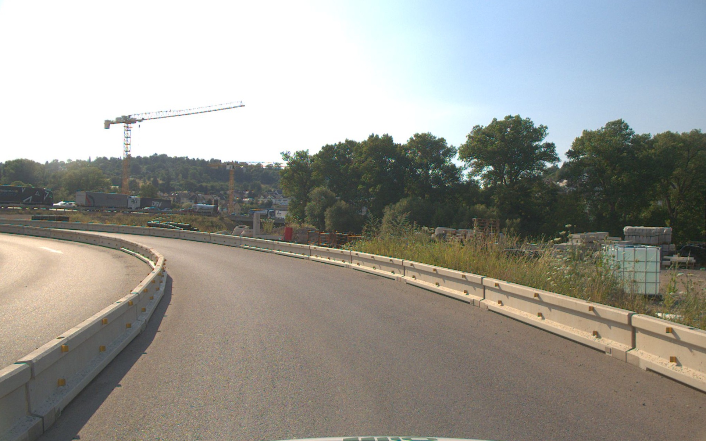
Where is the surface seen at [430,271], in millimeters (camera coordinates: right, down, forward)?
(1539, 1112, 12742)

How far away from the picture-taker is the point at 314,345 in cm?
723

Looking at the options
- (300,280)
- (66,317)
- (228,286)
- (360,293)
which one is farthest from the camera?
(300,280)

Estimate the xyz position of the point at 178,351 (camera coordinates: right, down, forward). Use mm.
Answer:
(-2081, 1482, 6843)

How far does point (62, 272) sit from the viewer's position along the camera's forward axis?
17.3 m

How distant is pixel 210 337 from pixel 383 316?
9.39ft

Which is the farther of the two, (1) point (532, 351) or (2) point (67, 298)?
(2) point (67, 298)

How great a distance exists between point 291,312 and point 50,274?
1022 centimetres

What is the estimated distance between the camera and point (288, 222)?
145 ft

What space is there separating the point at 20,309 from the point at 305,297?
5.01 metres

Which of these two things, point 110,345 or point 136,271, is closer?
point 110,345

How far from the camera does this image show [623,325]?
6627 millimetres

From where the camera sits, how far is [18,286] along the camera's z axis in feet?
45.2

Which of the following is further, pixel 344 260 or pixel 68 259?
pixel 68 259

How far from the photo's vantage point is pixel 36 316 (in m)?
9.61

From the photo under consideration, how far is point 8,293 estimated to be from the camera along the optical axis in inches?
490

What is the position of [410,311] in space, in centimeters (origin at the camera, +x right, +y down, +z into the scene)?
(86, 150, 985)

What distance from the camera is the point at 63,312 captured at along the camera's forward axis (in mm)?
9907

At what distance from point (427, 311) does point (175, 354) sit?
443 centimetres

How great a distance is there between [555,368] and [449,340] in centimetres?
159

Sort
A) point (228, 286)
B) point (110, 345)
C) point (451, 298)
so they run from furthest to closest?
point (228, 286)
point (451, 298)
point (110, 345)

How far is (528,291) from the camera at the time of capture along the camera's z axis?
8.74 meters

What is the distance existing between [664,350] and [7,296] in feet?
39.2
